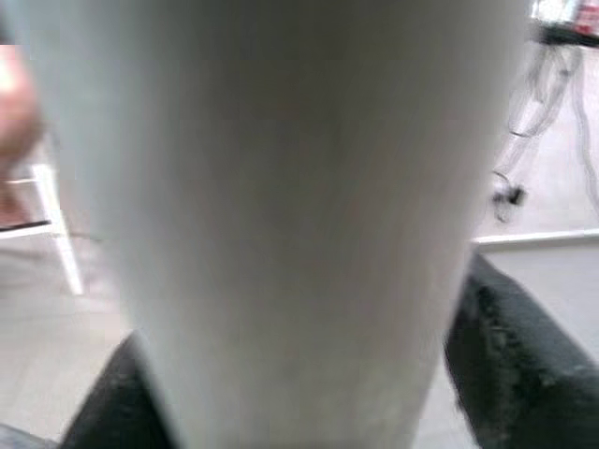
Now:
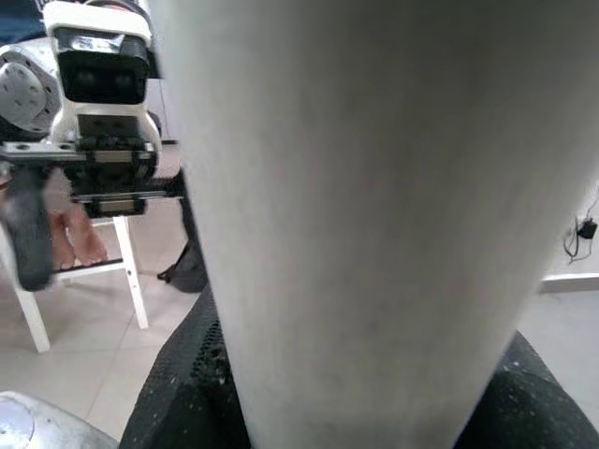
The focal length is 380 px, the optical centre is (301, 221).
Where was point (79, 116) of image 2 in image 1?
out of view
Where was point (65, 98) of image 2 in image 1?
out of view
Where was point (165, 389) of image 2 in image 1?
on the gripper
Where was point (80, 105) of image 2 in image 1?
out of view
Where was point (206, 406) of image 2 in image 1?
on the gripper
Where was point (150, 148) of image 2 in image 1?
moved
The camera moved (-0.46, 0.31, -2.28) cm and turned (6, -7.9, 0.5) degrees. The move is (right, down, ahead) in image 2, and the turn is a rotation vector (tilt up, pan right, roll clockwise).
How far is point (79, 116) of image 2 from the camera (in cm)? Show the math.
Match in image 1: out of view, so can't triangulate
Depth by eye ≈ 20.2 cm
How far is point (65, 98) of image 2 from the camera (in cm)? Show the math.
Match in image 1: out of view, so can't triangulate
Depth by eye ≈ 19.6 cm
